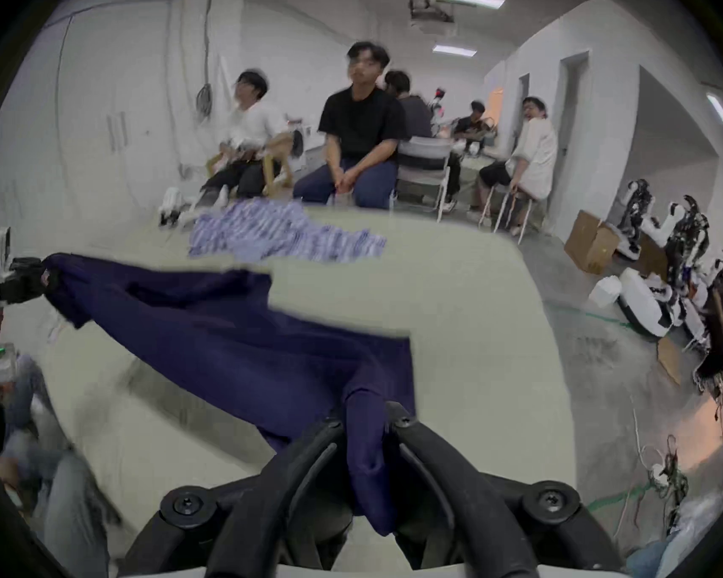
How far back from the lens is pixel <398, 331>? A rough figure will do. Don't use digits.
Nineteen inches.

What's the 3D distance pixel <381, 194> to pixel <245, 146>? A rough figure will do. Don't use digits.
Forty inches.

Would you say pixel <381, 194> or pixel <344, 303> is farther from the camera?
Pixel <381, 194>.

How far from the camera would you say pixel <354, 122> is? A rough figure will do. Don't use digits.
Forty-three inches.

